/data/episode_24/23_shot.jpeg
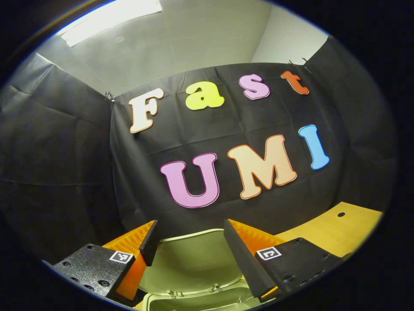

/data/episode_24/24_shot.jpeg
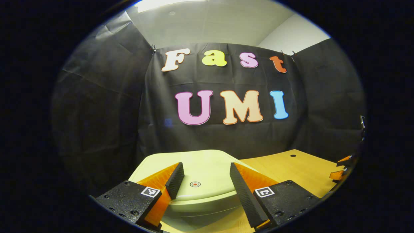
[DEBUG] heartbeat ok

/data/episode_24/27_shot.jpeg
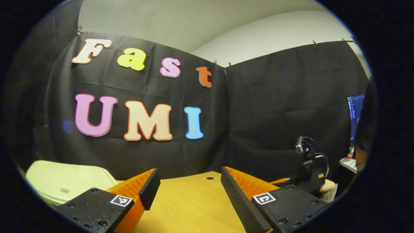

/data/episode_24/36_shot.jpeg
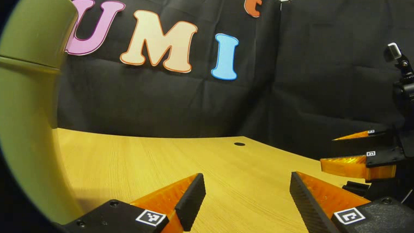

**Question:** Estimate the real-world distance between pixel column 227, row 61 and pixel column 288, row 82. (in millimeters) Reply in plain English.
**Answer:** 427 mm or so.

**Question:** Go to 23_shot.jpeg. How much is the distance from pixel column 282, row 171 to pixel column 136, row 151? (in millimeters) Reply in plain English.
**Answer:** Roughly 765 mm in a straight line.

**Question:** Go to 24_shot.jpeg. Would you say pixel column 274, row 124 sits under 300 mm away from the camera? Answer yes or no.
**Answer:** no

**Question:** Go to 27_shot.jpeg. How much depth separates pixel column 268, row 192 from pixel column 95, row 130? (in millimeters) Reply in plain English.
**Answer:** Around 409 mm, I think.

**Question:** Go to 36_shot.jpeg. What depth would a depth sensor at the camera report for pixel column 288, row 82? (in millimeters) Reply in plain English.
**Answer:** Somewhere near 963 mm.

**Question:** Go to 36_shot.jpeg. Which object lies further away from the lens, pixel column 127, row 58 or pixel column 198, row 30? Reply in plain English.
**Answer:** Pixel column 198, row 30, I'd say.

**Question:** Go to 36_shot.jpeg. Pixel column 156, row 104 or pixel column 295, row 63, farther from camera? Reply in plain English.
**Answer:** Pixel column 295, row 63 is deeper.

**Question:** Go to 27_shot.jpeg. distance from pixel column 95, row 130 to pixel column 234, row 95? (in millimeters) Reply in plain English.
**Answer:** 1189 mm

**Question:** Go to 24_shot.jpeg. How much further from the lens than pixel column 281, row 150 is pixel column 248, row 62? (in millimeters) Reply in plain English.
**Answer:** Looks like 122 mm.

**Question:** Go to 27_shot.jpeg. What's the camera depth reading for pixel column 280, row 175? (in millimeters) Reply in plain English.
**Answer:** Around 800 mm.

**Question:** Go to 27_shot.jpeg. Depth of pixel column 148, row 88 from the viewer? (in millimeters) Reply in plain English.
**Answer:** It's roughly 779 mm from the lens.

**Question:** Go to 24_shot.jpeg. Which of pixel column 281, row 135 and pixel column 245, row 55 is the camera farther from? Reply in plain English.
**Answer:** That would be pixel column 245, row 55.

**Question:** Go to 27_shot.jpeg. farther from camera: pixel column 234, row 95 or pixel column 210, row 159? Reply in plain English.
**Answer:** Pixel column 234, row 95, it's more distant.

